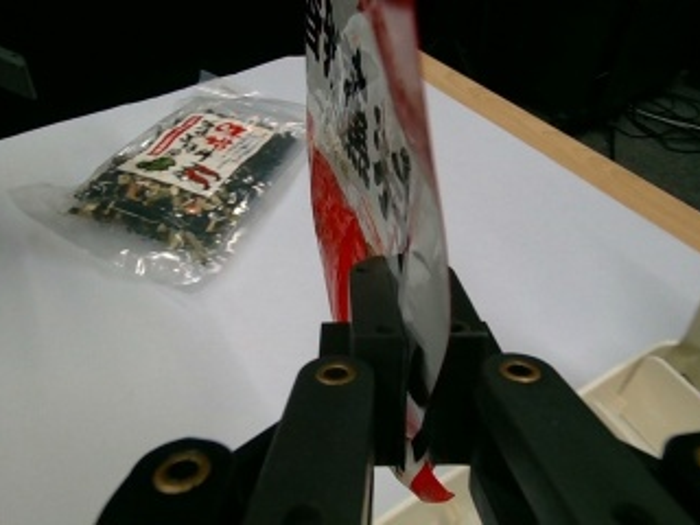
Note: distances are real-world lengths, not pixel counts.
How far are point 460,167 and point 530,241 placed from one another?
111mm

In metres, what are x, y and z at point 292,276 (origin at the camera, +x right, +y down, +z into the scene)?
(-0.045, 0.011, 0.374)

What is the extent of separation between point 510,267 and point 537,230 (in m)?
0.053

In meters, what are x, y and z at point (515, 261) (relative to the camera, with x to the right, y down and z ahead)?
(0.132, -0.001, 0.378)

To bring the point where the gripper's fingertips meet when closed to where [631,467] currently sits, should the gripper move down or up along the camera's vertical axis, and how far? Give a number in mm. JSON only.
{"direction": "down", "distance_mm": 16}

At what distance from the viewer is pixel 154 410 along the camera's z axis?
302mm

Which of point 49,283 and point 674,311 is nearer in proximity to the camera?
point 674,311

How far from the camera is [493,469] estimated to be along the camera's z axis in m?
0.071

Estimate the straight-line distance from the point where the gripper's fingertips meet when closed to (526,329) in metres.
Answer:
0.253

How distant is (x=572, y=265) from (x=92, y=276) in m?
0.381

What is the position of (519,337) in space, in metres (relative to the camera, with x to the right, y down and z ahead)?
(0.118, 0.053, 0.330)

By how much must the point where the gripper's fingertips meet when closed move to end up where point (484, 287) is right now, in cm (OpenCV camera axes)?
(9.2, 1.3, 24.9)

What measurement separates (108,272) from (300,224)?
160mm

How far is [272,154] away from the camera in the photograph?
46.4 cm

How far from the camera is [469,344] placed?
76 mm

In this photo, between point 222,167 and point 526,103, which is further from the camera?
point 526,103

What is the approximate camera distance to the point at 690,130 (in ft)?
5.433

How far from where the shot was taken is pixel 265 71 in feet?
1.988

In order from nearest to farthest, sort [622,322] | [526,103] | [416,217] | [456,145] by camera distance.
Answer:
1. [416,217]
2. [622,322]
3. [456,145]
4. [526,103]

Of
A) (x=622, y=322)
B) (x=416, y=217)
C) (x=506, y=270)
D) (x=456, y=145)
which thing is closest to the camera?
(x=416, y=217)

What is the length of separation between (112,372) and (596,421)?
0.329m

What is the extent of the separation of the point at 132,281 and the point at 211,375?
0.376 ft

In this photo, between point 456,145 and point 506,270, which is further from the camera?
point 456,145

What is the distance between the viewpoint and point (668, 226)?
0.413 meters

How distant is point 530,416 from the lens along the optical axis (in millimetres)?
61

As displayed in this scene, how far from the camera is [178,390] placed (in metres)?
0.311

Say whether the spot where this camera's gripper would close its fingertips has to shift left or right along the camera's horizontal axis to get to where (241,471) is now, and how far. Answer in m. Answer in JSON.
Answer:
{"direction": "left", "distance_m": 0.024}
